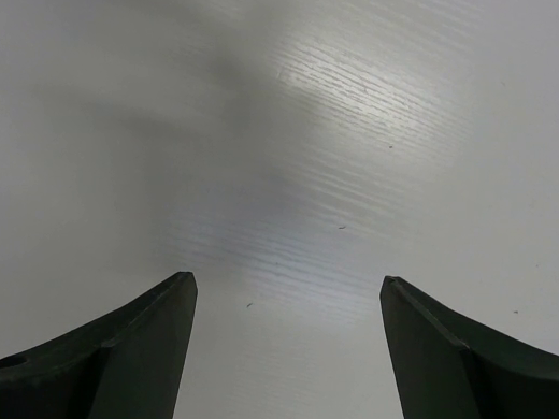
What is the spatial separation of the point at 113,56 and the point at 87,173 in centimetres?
5.6

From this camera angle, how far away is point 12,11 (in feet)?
0.59

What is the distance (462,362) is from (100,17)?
0.19 m

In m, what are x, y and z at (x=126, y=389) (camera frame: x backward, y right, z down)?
(-0.088, -0.032, 0.038)

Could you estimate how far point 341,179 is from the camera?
0.21m

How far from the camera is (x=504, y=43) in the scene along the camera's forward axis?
0.20 m

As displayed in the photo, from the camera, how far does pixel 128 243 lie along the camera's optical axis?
21.8cm

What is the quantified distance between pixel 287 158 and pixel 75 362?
151mm

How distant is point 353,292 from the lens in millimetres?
236

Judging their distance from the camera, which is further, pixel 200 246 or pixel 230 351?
pixel 230 351

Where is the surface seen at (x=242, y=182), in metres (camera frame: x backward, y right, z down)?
(-0.211, -0.018, -0.013)

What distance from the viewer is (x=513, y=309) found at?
24.6cm

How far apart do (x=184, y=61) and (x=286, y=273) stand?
0.12 meters

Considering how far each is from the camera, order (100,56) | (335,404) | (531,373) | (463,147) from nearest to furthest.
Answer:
(531,373) < (100,56) < (463,147) < (335,404)

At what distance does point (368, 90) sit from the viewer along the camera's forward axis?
0.655 ft

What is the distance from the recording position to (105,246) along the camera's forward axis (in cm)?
21.8

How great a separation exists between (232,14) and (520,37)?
0.13 metres

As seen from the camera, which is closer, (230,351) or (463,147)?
(463,147)

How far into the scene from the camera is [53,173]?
0.671 feet

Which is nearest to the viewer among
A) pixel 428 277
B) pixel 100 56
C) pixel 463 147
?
pixel 100 56

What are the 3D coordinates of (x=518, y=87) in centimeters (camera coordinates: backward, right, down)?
(-20.3, 11.6, -5.9)

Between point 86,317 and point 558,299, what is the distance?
0.27 m
